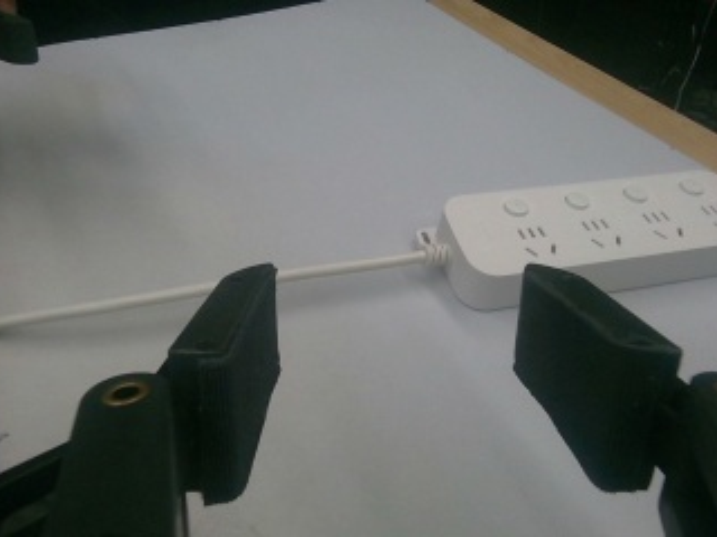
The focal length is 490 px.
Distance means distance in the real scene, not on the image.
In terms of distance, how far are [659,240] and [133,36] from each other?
505 millimetres

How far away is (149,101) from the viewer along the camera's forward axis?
0.412 metres

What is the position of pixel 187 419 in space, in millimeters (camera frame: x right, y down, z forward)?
(-25, 22, 69)

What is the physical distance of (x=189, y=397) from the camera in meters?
0.068

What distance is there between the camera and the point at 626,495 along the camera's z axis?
22.2cm

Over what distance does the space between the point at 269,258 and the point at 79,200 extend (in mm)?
143

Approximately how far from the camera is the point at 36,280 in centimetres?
27.8

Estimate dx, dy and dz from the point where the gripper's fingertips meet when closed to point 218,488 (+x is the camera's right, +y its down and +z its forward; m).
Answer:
(-0.027, 0.027, -0.040)

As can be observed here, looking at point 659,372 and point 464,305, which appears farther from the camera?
point 464,305

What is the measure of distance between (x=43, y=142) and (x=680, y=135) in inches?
21.70

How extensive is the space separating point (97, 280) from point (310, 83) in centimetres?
26.8

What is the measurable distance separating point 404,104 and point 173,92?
20.4 cm

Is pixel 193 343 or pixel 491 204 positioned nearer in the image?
pixel 193 343

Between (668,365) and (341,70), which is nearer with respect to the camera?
(668,365)

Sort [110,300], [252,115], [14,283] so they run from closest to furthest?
[110,300] → [14,283] → [252,115]

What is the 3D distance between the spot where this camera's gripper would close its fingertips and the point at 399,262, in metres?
0.170

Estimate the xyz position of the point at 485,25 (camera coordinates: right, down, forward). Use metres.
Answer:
(0.152, -0.293, 0.588)

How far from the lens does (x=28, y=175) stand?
13.34 inches

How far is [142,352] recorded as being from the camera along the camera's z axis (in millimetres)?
252

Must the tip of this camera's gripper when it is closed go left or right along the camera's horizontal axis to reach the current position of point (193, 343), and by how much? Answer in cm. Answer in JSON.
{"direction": "left", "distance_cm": 3.0}

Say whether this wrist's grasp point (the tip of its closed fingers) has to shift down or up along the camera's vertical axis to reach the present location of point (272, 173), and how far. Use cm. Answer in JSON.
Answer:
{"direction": "up", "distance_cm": 7.7}

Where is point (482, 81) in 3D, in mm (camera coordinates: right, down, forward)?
(119, -180, 471)

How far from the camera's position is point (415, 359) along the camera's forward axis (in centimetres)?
26.2

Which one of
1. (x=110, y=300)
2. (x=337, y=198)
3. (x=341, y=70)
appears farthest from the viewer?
(x=341, y=70)

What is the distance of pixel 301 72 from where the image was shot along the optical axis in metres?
0.460

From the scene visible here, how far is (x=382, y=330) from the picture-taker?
27.3 centimetres

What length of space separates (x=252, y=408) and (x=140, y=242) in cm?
25.8
